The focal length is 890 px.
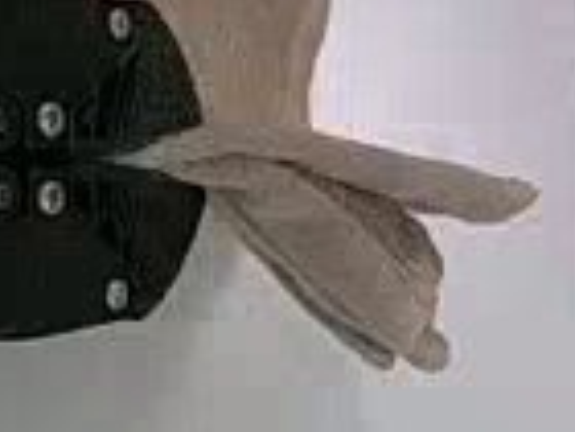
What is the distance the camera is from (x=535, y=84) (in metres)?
0.47

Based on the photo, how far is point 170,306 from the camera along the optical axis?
30.2 centimetres

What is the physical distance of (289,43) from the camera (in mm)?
357

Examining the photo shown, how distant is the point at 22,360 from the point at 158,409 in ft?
0.14

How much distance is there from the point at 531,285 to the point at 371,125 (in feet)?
0.36

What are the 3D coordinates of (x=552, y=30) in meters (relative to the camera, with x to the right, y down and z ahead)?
(0.154, -0.108, 0.500)

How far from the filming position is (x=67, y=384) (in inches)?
10.82

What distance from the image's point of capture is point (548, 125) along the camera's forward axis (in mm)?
465

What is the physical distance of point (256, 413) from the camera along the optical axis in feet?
1.01

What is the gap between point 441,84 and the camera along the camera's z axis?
422 millimetres

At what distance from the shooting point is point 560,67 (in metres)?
0.49

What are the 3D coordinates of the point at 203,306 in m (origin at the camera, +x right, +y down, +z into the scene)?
(-0.025, 0.029, 0.309)

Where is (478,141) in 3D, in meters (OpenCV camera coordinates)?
(0.092, -0.036, 0.425)

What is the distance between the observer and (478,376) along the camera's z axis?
372 millimetres

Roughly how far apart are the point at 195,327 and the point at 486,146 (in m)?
0.19
